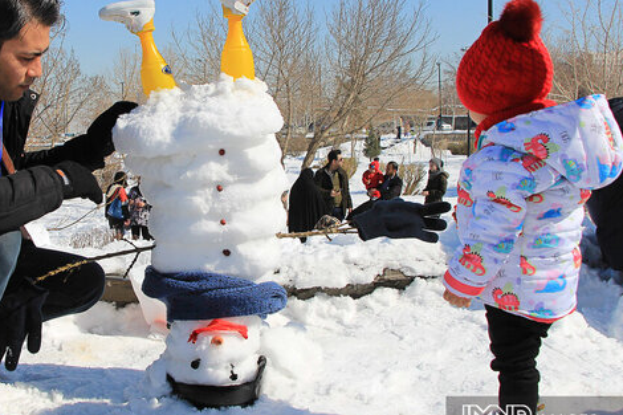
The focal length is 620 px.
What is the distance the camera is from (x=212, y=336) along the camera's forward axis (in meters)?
2.32

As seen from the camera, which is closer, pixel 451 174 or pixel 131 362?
pixel 131 362

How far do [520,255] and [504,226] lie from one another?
15cm

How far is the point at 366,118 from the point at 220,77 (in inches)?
484

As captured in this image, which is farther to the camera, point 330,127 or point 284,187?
point 330,127

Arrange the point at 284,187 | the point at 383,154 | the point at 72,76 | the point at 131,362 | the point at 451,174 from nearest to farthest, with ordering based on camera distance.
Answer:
1. the point at 284,187
2. the point at 131,362
3. the point at 72,76
4. the point at 451,174
5. the point at 383,154

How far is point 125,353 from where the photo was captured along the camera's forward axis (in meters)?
3.08

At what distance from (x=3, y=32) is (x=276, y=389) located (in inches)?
66.7

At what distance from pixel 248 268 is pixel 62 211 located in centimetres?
1939

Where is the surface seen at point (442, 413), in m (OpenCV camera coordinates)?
(0.50, 0.79, 2.45)

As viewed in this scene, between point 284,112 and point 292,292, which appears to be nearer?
point 292,292

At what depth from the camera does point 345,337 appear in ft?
10.8

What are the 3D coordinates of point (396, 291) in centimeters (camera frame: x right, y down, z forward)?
(51, 51, 386)

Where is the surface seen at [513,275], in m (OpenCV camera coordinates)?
(0.65, 0.22, 2.11)

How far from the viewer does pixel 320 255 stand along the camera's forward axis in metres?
3.99

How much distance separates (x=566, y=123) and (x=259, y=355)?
1.43 m

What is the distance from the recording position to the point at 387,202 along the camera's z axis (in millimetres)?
2496

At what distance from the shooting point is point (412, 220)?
7.96 feet

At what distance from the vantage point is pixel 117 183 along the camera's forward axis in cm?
314

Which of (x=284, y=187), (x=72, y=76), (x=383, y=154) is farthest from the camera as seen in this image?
(x=383, y=154)

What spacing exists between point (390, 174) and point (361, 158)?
23273 mm

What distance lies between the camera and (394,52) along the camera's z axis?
45.1 feet

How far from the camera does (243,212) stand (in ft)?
7.61
